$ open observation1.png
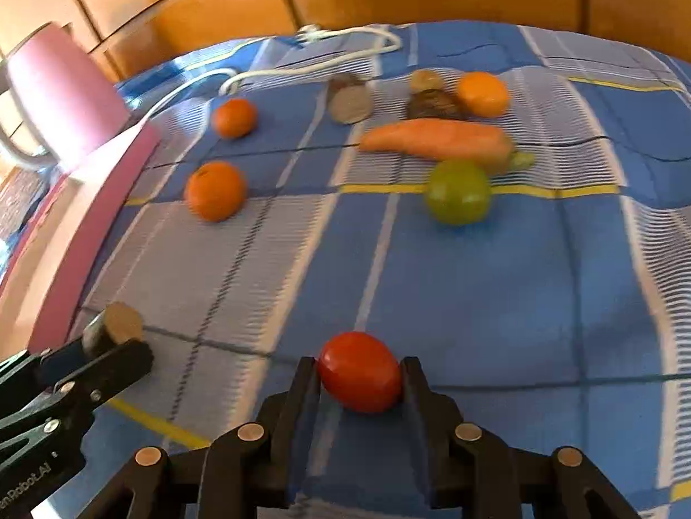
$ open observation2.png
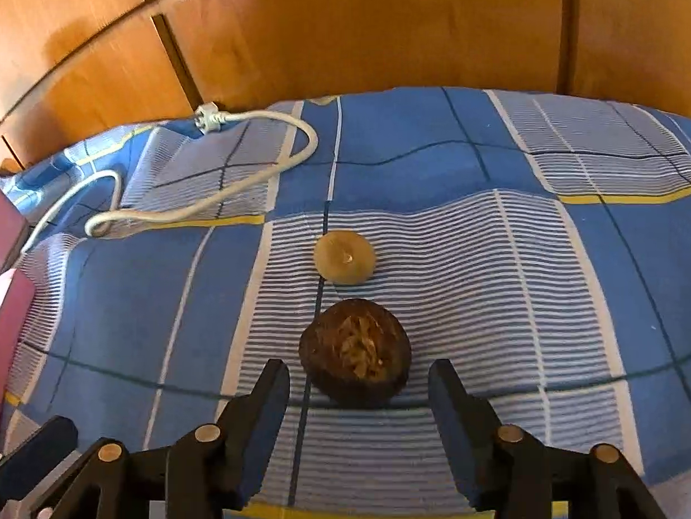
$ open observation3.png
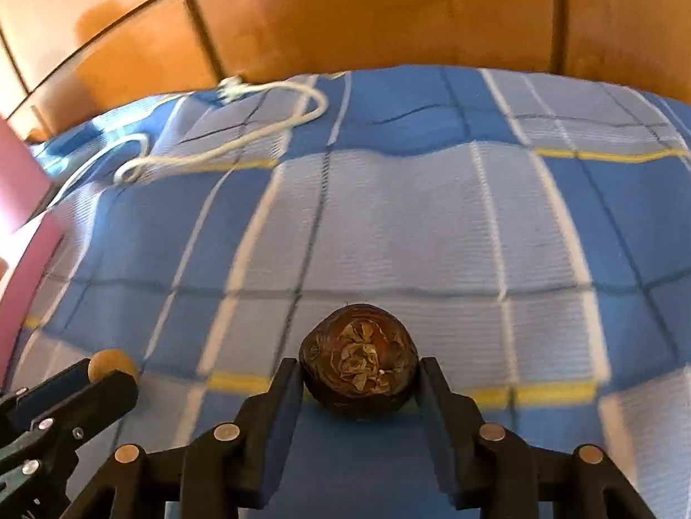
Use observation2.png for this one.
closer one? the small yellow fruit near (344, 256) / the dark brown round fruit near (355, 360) the dark brown round fruit
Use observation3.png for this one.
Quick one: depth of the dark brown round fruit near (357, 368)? about 10.4 centimetres
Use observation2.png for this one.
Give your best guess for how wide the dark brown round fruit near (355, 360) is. about 3.9 centimetres
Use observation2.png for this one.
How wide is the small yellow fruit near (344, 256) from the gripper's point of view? about 2.8 centimetres
